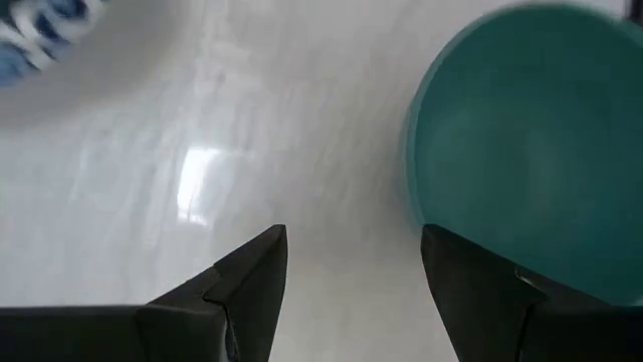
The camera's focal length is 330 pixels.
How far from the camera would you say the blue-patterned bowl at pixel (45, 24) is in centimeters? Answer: About 15 centimeters
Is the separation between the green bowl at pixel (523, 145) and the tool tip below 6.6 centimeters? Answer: No
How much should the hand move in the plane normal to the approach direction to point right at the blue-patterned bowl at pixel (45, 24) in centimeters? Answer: 14 centimeters left and 7 centimeters up
